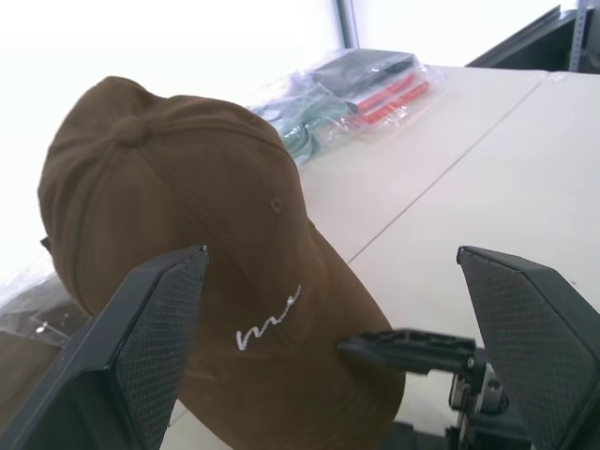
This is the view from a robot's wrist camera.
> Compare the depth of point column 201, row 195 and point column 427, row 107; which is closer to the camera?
point column 201, row 195
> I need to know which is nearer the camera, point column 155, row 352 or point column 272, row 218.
point column 155, row 352
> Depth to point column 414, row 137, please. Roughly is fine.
582 mm
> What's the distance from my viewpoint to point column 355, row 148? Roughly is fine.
601 mm
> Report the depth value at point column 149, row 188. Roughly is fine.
145 mm
